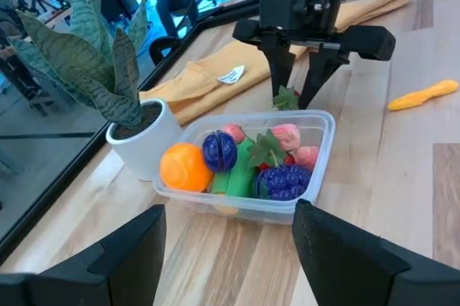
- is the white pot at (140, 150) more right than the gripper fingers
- No.
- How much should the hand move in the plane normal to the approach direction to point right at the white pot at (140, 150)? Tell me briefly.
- The gripper should go 8.7 cm left and 5.8 cm down.
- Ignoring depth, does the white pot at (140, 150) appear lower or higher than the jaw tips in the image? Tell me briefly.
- In the image, the white pot at (140, 150) appears higher than the jaw tips.
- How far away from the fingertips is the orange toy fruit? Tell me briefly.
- roughly 18.7 cm
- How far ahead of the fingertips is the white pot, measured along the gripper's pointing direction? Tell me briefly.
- Approximately 26.6 cm.
